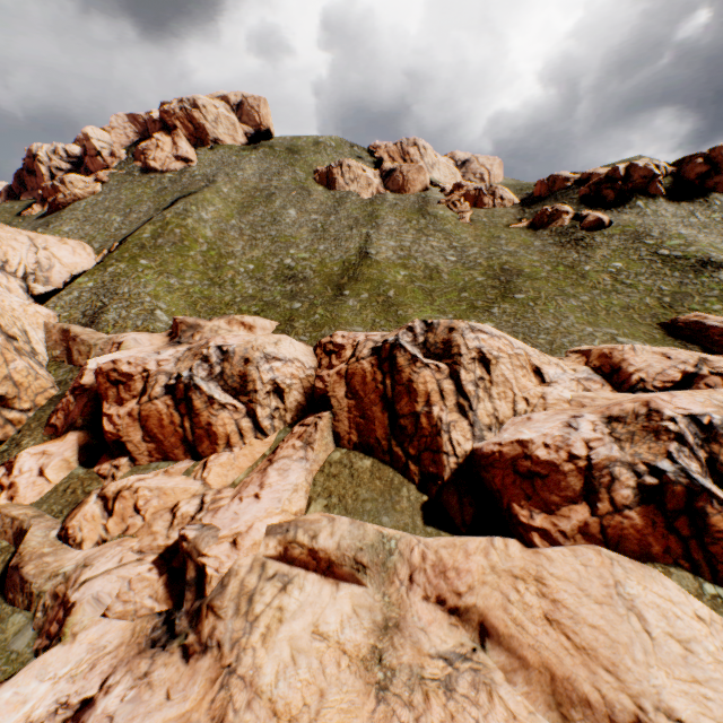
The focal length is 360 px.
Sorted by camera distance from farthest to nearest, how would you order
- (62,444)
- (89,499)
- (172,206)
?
(172,206) > (62,444) > (89,499)

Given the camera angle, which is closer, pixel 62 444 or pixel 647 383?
pixel 647 383

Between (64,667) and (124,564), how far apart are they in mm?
4648

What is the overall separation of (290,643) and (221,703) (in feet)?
9.47

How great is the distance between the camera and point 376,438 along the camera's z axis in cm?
2547

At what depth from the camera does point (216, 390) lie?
27938 mm

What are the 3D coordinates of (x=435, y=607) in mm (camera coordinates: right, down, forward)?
(3390, 11257, 16562)

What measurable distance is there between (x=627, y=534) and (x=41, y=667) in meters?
26.8

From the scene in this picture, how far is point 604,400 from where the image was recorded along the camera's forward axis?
24766 mm

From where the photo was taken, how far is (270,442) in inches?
1098

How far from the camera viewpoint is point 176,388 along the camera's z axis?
27.2m

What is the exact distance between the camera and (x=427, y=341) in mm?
28094

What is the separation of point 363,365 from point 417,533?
12.5 meters

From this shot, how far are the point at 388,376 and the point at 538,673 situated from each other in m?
17.5

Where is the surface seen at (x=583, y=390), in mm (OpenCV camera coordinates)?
(16608, 2155, 27047)

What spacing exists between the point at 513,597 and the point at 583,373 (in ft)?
63.0

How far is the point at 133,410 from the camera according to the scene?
27375 mm

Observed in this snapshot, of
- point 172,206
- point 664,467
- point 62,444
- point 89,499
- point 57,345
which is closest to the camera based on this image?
point 664,467

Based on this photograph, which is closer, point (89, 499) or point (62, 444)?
point (89, 499)

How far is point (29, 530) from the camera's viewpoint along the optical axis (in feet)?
73.6

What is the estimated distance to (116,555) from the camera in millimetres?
20531

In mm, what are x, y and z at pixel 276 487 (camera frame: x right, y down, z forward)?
(-5331, 7873, 22594)

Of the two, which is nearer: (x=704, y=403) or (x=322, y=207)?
(x=704, y=403)
